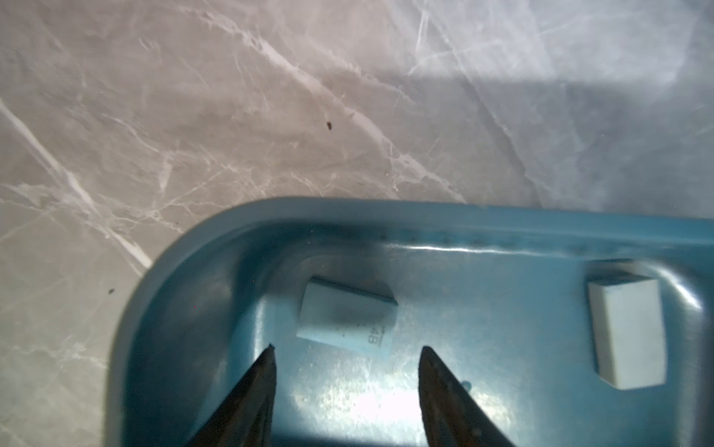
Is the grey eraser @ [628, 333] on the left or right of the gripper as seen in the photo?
right
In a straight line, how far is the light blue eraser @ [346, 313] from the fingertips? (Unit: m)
0.022 m
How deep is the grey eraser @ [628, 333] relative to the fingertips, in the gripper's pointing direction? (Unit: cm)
1.6 cm
